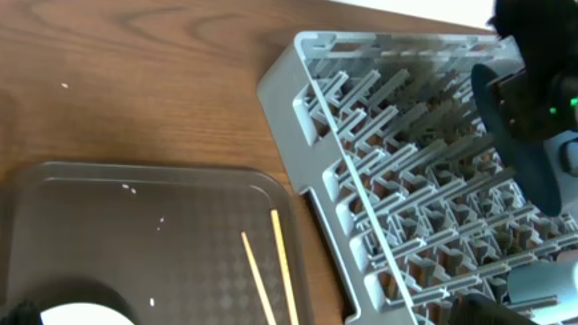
**I'd like the distance from the camera to point (349,251).
A: 145 centimeters
B: 68 centimeters
C: 46 centimeters
D: 99 centimeters**
C

**I'd like the distance from the camera to point (200,175).
A: 22 centimeters
B: 48 centimeters**
B

**I'd like the distance from the camera to point (461,76).
A: 75 centimeters
B: 50 centimeters
C: 113 centimeters
D: 169 centimeters**
A

**I'd like the distance from the camera to point (19,293).
A: 20 centimeters
B: 12 centimeters
C: 35 centimeters
D: 60 centimeters**
C

